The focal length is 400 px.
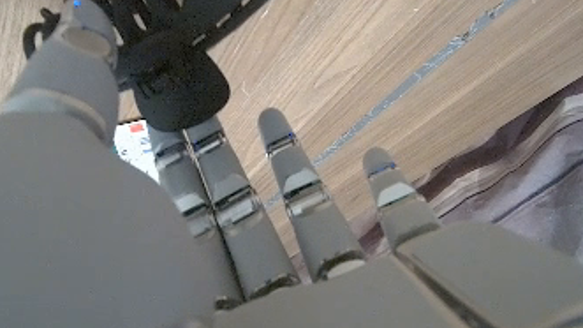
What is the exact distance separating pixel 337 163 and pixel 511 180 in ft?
0.802

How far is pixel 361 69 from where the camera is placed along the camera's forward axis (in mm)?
353

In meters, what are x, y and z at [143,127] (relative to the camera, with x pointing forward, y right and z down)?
(0.301, -0.116, -0.025)

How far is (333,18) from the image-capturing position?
0.289m

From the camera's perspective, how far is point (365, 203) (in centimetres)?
69.4

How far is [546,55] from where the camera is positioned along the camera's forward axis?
17.66 inches

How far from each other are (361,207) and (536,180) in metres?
0.258

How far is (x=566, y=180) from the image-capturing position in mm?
524

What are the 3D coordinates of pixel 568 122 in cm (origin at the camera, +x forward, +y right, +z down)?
(54.2, 34.7, -4.5)

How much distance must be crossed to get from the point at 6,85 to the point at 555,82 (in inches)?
22.30

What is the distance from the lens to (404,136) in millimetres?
503

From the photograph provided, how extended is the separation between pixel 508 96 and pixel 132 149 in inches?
17.07

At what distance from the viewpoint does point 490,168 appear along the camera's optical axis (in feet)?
1.920

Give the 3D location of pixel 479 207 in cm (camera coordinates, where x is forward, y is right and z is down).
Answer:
(57.5, 26.0, 5.8)

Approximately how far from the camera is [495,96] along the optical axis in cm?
49.2

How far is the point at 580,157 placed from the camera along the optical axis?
0.521 m
